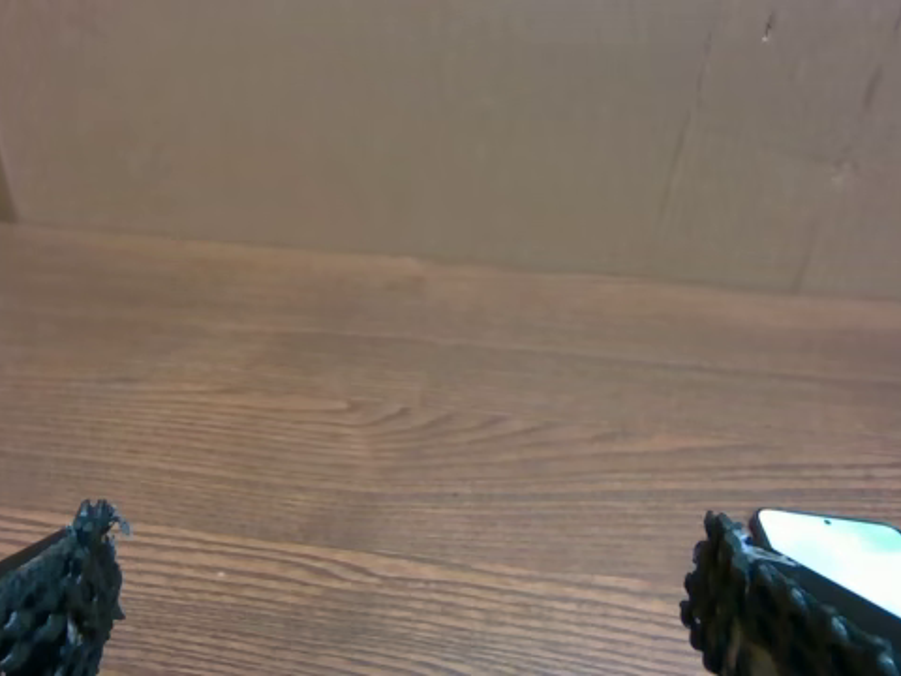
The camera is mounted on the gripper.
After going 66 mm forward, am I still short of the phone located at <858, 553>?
Yes
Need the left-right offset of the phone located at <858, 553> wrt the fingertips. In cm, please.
22.8 cm right
